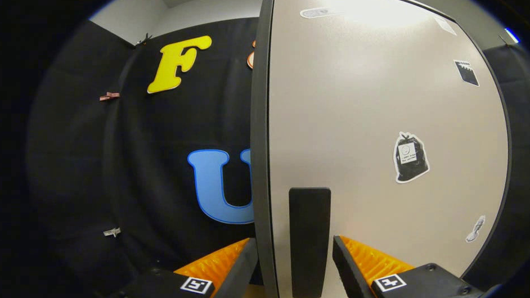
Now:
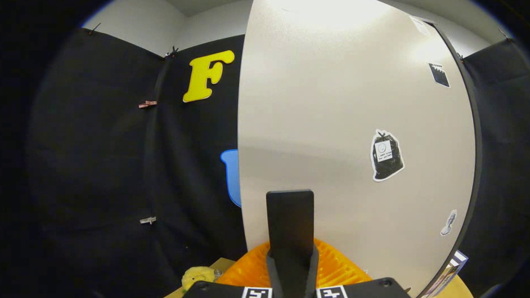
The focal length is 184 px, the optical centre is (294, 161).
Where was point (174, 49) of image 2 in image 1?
[147, 37]
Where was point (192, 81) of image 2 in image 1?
[160, 69]
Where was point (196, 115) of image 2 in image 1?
[162, 109]
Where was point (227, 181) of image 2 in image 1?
[195, 187]
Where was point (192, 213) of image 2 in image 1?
[158, 224]
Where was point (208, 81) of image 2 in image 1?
[178, 69]
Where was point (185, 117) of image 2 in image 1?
[149, 111]
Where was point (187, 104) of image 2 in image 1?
[151, 96]
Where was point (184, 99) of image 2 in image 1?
[149, 89]
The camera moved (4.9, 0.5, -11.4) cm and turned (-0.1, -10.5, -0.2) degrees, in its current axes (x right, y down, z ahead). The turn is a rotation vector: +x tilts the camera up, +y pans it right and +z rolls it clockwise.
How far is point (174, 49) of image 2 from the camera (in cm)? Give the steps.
In image 1: (147, 37)
Lens distortion: too large to triangulate
Depth by eye ~ 85.6 cm
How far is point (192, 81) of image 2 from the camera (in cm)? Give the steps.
In image 1: (160, 69)
Lens distortion: too large to triangulate
Depth by eye ~ 82.1 cm
